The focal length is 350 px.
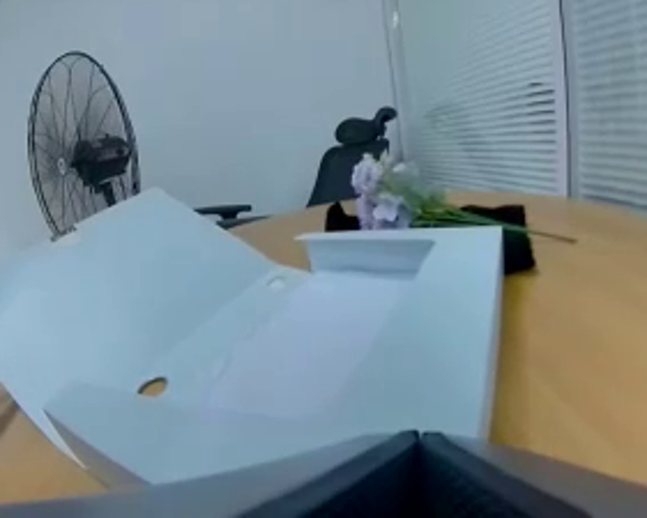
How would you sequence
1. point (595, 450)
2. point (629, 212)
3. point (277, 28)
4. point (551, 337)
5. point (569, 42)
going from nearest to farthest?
1. point (595, 450)
2. point (551, 337)
3. point (629, 212)
4. point (569, 42)
5. point (277, 28)

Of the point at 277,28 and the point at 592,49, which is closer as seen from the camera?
the point at 592,49

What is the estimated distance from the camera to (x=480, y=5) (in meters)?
0.769

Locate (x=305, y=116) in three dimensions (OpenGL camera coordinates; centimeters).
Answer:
(-11.0, 69.7, -167.0)

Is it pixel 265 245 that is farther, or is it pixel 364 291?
pixel 265 245

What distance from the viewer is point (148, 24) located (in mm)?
1564

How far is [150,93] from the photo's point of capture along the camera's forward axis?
1.650 m

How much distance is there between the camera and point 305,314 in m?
0.311

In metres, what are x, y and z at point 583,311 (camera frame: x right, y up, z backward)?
(0.219, -0.047, -0.238)

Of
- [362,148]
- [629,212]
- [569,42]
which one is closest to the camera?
[629,212]

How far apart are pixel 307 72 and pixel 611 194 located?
150.0cm

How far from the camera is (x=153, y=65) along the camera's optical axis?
161.7 cm

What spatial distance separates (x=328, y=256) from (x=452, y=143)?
0.939 metres

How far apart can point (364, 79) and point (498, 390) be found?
1707mm

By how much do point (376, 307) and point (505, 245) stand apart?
196 millimetres

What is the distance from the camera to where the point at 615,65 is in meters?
0.425

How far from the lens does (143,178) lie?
1.750m

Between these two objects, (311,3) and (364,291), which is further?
(311,3)

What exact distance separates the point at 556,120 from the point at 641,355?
0.617 meters

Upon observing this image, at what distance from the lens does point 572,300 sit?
0.260 metres

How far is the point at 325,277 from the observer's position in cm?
40.3

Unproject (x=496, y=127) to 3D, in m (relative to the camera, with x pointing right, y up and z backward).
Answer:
(0.465, 0.375, -0.845)

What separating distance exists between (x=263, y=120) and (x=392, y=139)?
0.640 metres
